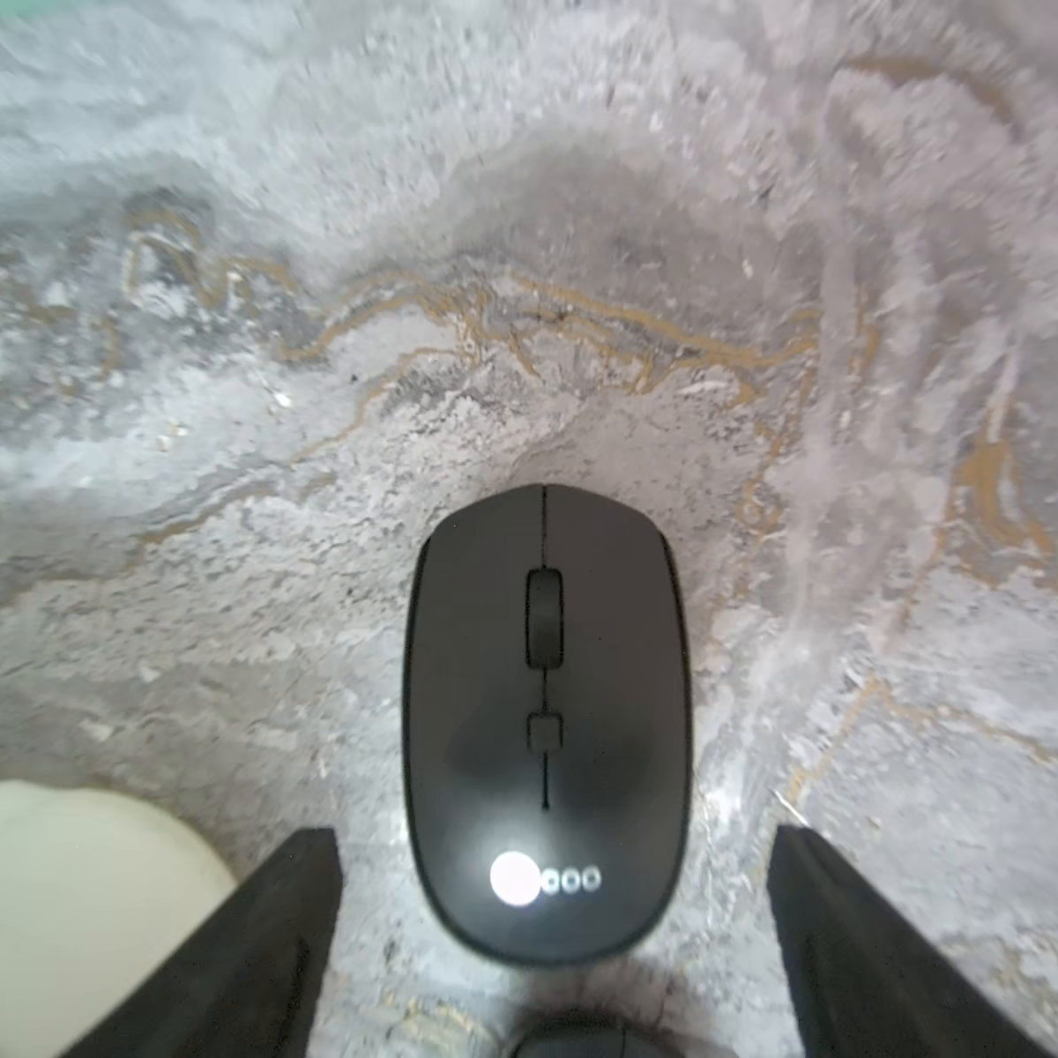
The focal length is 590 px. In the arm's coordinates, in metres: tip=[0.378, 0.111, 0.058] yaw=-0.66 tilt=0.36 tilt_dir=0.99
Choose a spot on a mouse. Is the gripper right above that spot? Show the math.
Mouse: pixel (549, 711)
Where the gripper would land: (566, 791)
Gap right in the picture ≈ -0.004 m
Gap up in the picture ≈ 0.015 m
Picture right, in the arm's axes = (cos(yaw), sin(yaw)) = (cos(-0.66), sin(-0.66)) = (0.790, -0.613)
Picture up, in the arm's axes = (-sin(yaw), cos(yaw)) = (0.613, 0.790)
Move = gap right · picture right + gap up · picture up = -0.004 · (0.790, -0.613) + 0.015 · (0.613, 0.790) = (0.006, 0.014) m
New position = tip + move = (0.378, 0.111) + (0.006, 0.014) = (0.384, 0.125) m
Distance to move = √(0.006² + 0.014²) = 0.015 m
Lined up (within 0.02 m)? 0.015 < 0.02, so yes
